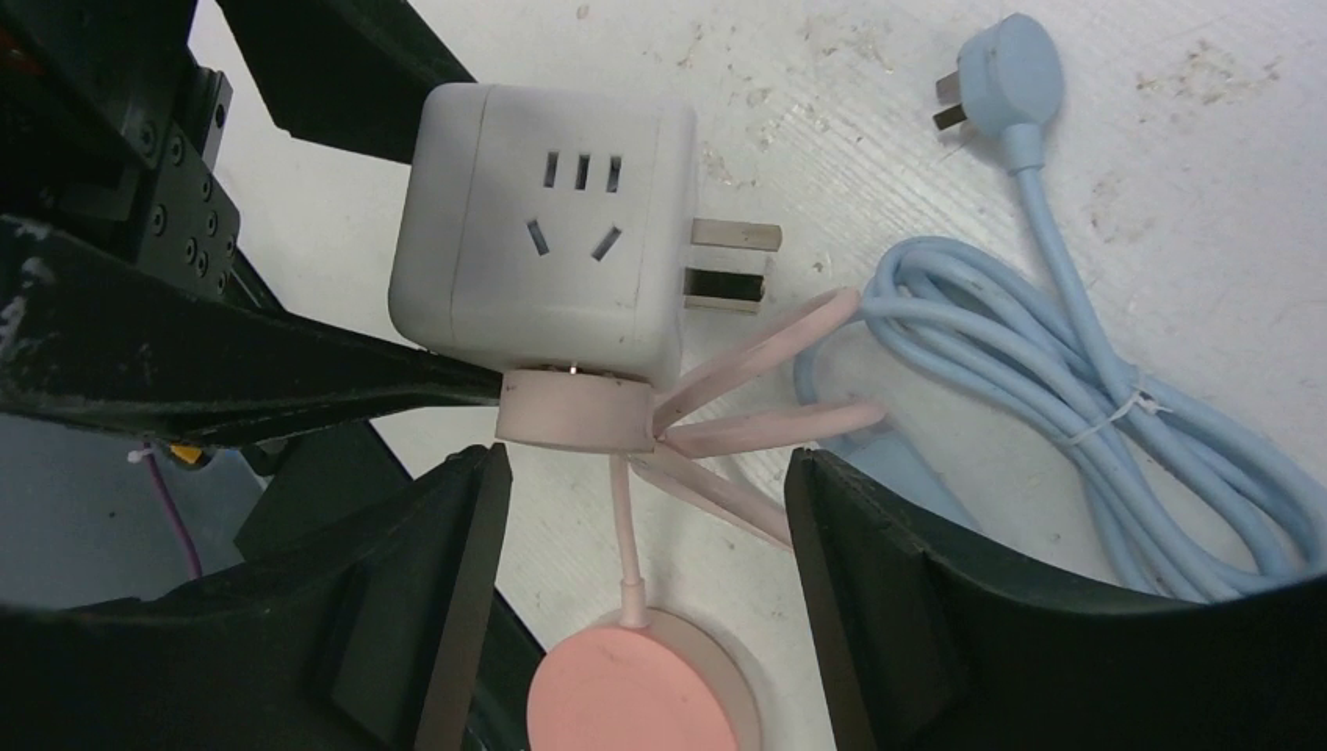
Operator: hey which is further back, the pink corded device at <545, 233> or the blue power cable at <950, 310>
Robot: The blue power cable.
